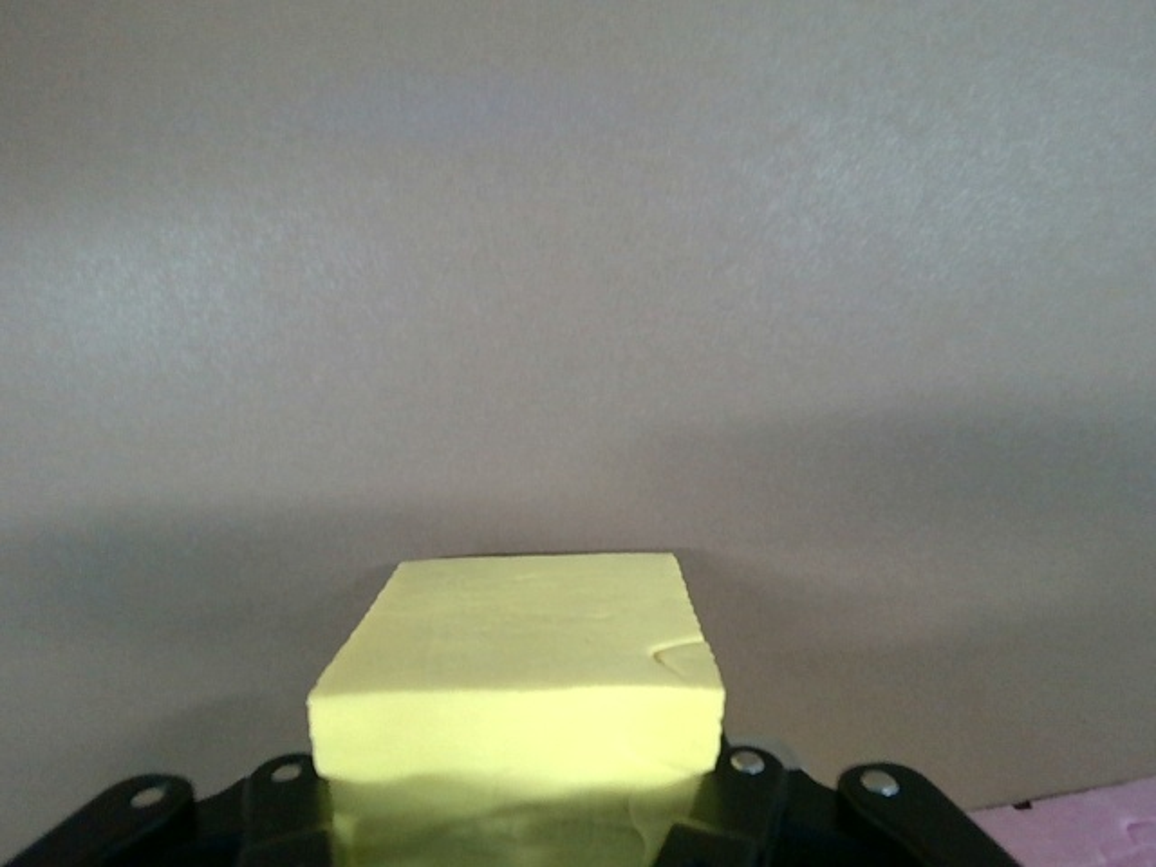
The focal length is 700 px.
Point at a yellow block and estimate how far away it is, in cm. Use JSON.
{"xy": [515, 712], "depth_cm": 10.4}
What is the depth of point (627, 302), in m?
0.17
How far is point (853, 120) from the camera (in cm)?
16.2
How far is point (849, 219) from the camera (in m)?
0.16
